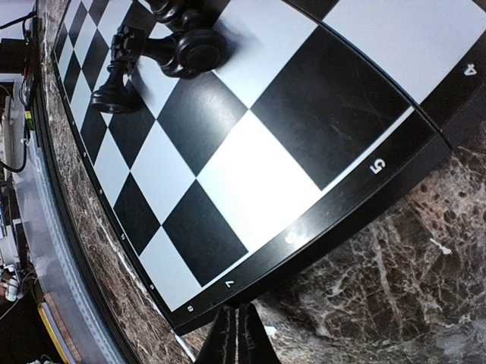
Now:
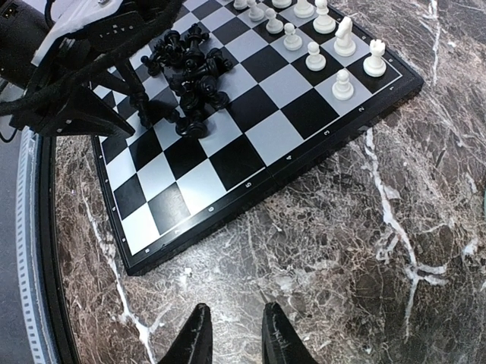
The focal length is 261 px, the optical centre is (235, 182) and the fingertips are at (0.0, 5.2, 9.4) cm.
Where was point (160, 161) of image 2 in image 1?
[158, 141]
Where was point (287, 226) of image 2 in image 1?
[462, 241]
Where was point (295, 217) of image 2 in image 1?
[479, 218]
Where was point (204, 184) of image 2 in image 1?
[259, 179]
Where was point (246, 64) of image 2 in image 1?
out of view
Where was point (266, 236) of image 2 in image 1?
[420, 269]
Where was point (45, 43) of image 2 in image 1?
out of view
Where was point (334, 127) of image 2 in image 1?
out of view
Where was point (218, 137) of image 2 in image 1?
[260, 51]
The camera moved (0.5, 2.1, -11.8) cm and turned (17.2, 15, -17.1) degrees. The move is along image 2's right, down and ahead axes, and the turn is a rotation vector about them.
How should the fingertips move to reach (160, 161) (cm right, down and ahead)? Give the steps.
Same point in image 1: (158, 141)
Lens distortion: small
Corrected for the turn = (158, 141) rotated by (-17.2, -15, 17.1) degrees = (84, 185)
Parallax in x = 84 − 160 = -76 px
Pixels from centre = 84 − 235 = -151 px
Depth = (focal length × move right − pixels from centre × move ahead) / parallax = (261 × 0.5 − (-151) × (-11.8)) / (-76) = (130.5 − 1781.8) / (-76) = -1651.3 / (-76) = 21.7 cm
Right of the camera ≈ -6.5 cm
Down from the camera ≈ -1.8 cm
Offset = (right, down, depth) − fingertips = (-6.5, -1.8, 21.7) − (0.0, 5.2, 9.4) = (-6.5, -7.0, 12.3) cm
Would the fingertips close on that exact spot? no
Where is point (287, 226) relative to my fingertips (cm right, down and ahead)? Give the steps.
Same point in image 1: (462, 241)
Lens distortion: too large to triangulate
Estimated depth ≈ 17.8 cm
Right of the camera = (x − centre x) × depth / focal length = (287 − 235) × 17.8 / 261 = 3.5 cm
Down from the camera = (y − centre y) × depth / focal length = (226 − 182) × 17.8 / 261 = 3.0 cm
Offset = (right, down, depth) − fingertips = (3.5, 3.0, 17.8) − (0.0, 5.2, 9.4) = (3.5, -2.2, 8.4) cm
Would the fingertips close on that exact spot? no
